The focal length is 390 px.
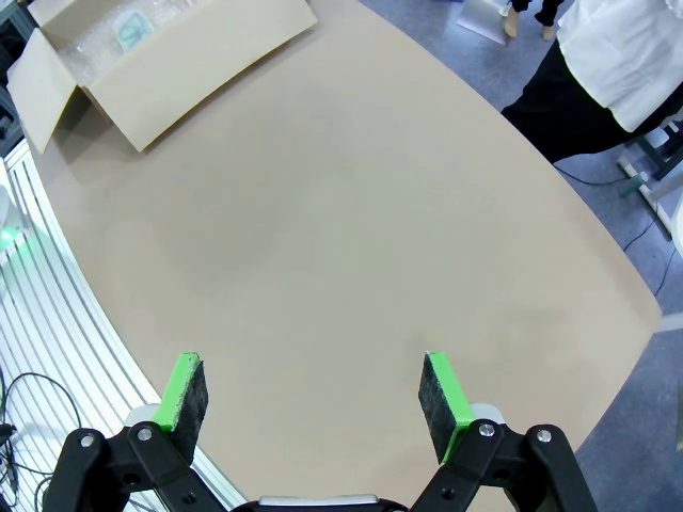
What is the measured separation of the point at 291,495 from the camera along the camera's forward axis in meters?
0.378

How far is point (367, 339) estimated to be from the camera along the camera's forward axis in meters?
0.425

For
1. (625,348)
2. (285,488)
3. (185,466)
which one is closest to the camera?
(185,466)

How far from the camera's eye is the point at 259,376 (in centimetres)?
41.1

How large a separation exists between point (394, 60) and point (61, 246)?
0.581 metres

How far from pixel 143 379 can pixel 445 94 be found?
558 millimetres

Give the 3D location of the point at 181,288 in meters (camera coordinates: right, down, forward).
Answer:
(-0.191, 0.031, 0.428)

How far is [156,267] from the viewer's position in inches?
17.13

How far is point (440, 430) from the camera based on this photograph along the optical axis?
110 mm

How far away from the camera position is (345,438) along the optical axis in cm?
39.7

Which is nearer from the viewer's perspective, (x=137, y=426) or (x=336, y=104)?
(x=137, y=426)

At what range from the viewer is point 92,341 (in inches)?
16.58

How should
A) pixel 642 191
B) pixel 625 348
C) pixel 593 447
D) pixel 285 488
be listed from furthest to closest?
pixel 642 191
pixel 593 447
pixel 625 348
pixel 285 488

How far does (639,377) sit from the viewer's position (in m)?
1.193

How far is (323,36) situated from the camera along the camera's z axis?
0.526 m

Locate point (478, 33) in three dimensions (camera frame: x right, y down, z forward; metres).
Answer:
(0.742, -1.247, 1.729)

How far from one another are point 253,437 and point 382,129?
41.6cm

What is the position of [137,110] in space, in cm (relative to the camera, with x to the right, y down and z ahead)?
(-26.4, -19.7, 41.7)

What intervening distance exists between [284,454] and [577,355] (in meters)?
0.388

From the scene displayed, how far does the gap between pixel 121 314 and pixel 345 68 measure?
1.495 feet

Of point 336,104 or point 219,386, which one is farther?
point 336,104

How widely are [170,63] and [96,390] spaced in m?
0.431

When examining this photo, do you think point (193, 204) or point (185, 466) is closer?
point (185, 466)
